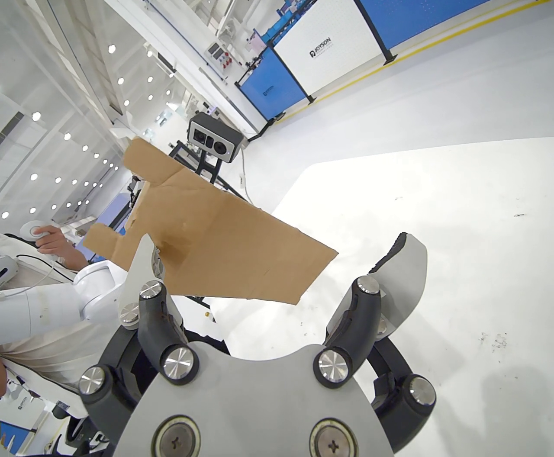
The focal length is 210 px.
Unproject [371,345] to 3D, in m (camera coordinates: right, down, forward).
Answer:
(0.035, 0.038, 0.065)

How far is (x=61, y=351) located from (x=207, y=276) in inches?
26.07

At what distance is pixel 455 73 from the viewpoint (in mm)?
1406

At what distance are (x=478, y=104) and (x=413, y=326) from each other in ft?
5.503

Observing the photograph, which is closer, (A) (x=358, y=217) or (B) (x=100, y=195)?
(A) (x=358, y=217)

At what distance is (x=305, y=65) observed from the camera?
2949 millimetres

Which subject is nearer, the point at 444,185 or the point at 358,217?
the point at 444,185

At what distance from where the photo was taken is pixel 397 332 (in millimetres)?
271

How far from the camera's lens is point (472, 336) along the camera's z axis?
0.213m

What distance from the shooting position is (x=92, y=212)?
200.33 inches

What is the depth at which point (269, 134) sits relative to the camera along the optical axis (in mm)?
4229

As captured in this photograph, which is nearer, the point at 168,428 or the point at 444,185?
the point at 168,428

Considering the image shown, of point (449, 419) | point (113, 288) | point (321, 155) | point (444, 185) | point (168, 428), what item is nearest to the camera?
point (168, 428)

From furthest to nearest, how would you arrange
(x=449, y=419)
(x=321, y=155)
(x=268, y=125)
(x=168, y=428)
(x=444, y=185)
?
(x=268, y=125)
(x=321, y=155)
(x=444, y=185)
(x=449, y=419)
(x=168, y=428)

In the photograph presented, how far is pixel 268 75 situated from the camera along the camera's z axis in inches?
135.13

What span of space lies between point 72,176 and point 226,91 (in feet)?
13.834

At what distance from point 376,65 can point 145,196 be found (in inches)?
137.95

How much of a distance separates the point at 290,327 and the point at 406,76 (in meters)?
2.593

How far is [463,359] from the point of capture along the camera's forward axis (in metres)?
0.208

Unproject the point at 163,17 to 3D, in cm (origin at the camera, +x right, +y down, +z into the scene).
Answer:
(-150.9, -322.4, 300.1)

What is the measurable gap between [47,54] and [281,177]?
4.189 m

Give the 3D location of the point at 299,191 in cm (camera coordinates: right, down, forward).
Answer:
(11.7, -11.0, 68.4)

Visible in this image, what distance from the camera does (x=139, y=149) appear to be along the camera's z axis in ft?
0.454
